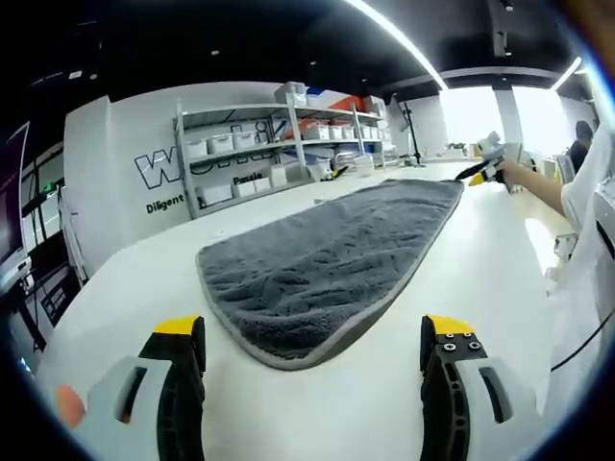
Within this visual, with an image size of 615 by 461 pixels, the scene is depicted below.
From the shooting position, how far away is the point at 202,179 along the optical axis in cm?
239.4

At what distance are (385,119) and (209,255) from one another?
558.9 centimetres

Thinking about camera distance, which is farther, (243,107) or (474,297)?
(243,107)

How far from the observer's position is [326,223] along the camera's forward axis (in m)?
0.366

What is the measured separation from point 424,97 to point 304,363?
704.1 centimetres

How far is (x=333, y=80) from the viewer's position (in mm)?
3488

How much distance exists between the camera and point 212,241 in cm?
42.5

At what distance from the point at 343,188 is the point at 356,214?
46.7 cm

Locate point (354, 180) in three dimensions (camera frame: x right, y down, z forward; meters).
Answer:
(0.243, -0.278, 1.104)

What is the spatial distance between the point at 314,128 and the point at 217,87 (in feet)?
5.596

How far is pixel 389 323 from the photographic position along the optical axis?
0.123m

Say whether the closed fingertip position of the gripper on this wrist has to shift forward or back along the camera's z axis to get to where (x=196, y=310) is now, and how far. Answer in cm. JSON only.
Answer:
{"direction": "forward", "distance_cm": 5.0}

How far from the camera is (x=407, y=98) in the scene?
15.957 ft

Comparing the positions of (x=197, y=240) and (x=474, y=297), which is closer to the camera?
(x=474, y=297)

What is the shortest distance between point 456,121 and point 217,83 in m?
5.941

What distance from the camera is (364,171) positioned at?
118.8 centimetres

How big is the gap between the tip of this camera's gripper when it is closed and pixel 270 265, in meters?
0.125

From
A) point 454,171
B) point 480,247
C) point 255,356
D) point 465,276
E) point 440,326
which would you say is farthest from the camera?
point 454,171

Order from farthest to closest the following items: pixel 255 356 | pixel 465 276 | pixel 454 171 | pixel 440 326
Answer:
pixel 454 171
pixel 465 276
pixel 255 356
pixel 440 326

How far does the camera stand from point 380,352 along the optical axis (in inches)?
3.98

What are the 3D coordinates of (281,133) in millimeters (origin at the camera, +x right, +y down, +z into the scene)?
(-494, -1582, 3086)

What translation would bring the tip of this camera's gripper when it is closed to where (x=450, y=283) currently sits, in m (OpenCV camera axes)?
(0.121, -0.004, 0.015)

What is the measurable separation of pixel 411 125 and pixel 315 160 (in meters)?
2.079

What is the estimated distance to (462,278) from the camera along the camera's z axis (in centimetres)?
14.0

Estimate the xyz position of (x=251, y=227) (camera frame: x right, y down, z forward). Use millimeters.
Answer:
(-144, -6, 477)

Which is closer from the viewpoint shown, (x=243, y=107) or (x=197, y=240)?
(x=197, y=240)

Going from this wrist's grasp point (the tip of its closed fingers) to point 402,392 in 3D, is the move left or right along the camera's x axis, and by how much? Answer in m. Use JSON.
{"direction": "right", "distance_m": 0.049}
